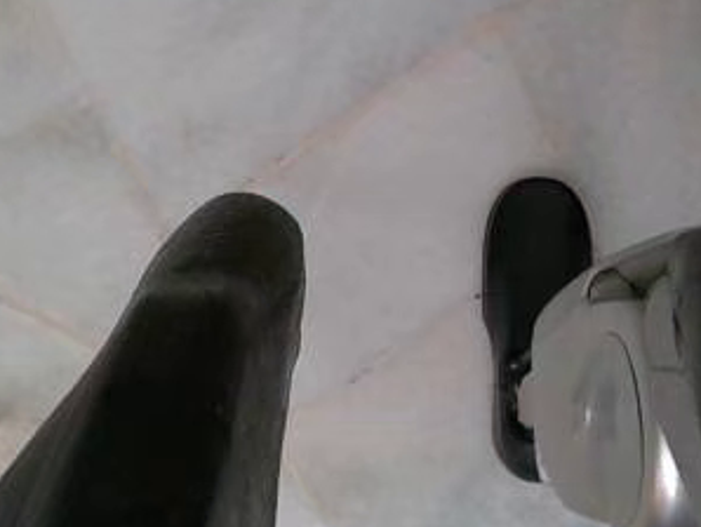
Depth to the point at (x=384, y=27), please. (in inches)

24.4 inches

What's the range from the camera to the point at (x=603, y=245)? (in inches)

24.3 inches

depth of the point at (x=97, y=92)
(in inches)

25.3 inches

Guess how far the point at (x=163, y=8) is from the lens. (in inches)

24.9 inches

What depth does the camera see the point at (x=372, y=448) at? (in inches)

25.4 inches

